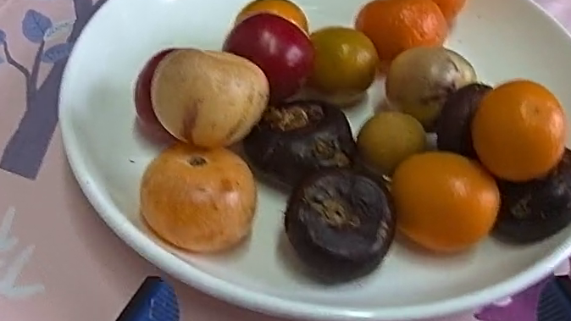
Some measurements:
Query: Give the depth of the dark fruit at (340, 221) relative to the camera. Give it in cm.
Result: It's about 17.3 cm away.
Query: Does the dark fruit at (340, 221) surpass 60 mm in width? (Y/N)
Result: N.
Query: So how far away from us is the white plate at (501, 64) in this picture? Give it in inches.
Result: Close to 11.2 in.
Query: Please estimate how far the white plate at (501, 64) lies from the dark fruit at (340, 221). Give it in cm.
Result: That's roughly 15.8 cm.
